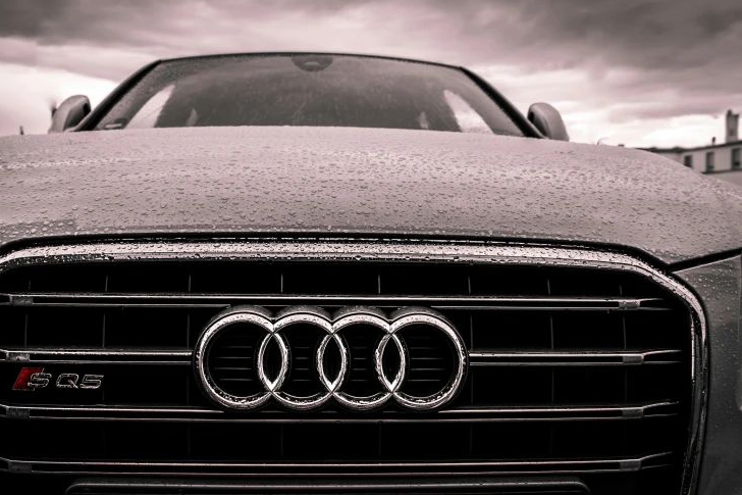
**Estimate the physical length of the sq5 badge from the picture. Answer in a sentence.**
I'd say 9.3cm.

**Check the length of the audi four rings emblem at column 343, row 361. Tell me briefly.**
28.1cm, roughly.

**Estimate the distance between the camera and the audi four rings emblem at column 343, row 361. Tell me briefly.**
Around 117.4cm.

